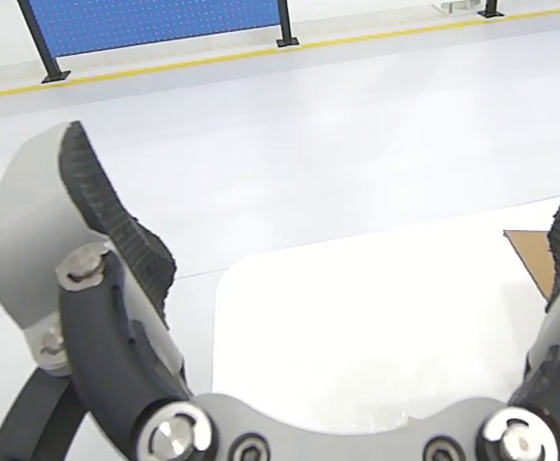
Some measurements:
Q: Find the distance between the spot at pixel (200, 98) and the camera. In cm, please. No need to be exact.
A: 230
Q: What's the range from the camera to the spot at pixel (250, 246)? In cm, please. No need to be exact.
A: 151
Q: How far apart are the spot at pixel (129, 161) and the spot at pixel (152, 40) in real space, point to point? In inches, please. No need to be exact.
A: 43
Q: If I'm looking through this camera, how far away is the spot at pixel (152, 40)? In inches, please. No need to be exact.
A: 106
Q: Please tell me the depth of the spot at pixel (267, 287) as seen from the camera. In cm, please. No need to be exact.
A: 51
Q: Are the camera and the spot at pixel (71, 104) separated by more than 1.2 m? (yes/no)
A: Yes
